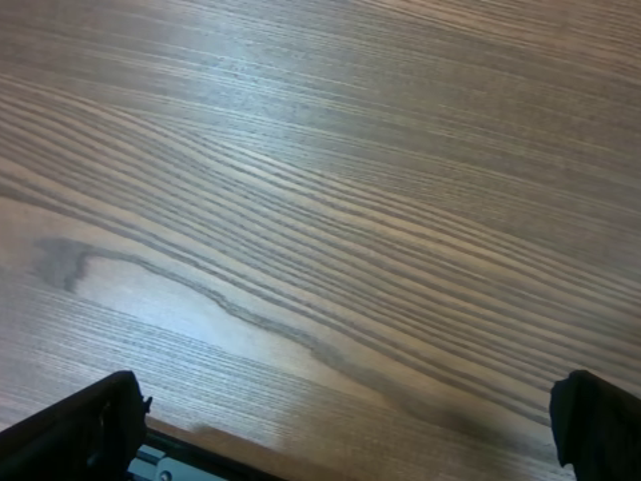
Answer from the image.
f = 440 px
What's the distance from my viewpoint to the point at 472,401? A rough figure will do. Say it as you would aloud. Twelve inches.
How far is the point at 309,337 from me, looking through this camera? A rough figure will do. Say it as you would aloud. Thirteen inches.
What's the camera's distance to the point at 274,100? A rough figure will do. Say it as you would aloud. Thirteen inches.
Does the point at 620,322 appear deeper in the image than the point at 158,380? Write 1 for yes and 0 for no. 0
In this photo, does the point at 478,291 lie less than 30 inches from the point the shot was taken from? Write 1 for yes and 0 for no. 1
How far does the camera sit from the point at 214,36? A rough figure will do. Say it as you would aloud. Thirteen inches.
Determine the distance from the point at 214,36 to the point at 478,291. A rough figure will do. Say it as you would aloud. Eleven inches.
